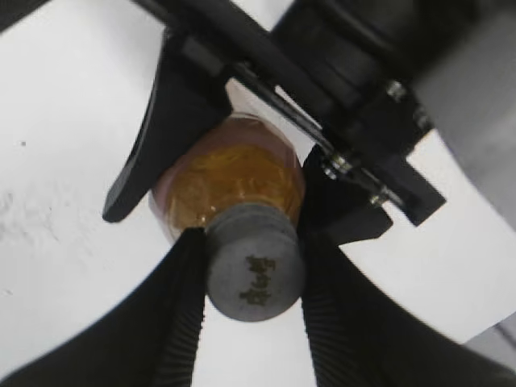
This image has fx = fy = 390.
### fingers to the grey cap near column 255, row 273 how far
18 millimetres

